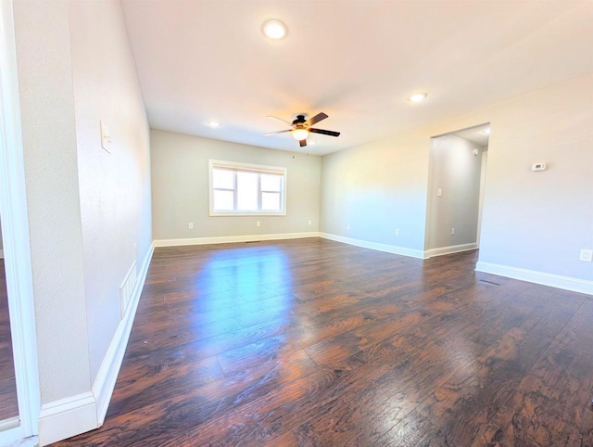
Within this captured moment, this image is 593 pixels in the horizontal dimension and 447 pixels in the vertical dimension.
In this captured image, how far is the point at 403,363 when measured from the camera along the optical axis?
1384mm

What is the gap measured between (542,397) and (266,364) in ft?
4.68

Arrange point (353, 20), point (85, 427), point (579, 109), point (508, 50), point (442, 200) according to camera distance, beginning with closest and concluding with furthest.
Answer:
point (85, 427) < point (353, 20) < point (508, 50) < point (579, 109) < point (442, 200)

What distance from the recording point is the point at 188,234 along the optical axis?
5062mm

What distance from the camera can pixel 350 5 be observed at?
5.28ft

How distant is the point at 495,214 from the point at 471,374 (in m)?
2.84

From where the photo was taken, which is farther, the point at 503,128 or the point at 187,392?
the point at 503,128

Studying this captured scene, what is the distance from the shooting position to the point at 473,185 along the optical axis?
504 cm

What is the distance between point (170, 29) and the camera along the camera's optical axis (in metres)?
1.89

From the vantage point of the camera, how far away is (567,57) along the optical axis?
2.18 meters

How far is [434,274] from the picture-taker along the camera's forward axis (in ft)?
10.6

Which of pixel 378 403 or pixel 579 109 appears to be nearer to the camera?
pixel 378 403

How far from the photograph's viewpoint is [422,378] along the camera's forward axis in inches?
49.6

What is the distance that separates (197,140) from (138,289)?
12.2ft

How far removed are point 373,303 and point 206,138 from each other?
475 cm

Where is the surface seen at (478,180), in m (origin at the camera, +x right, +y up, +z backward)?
(4.07, 0.96, -5.13)

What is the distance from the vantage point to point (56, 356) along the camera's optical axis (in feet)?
2.83

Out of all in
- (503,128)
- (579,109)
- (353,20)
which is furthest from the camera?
(503,128)

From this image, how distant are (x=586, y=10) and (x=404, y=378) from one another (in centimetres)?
282

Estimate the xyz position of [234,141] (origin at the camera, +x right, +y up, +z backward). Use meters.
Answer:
(-1.41, 1.88, -5.25)

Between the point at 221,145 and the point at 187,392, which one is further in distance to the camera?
the point at 221,145

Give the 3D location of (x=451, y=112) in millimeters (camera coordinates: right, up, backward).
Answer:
(2338, 1668, -3459)

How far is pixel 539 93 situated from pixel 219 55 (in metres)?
3.74
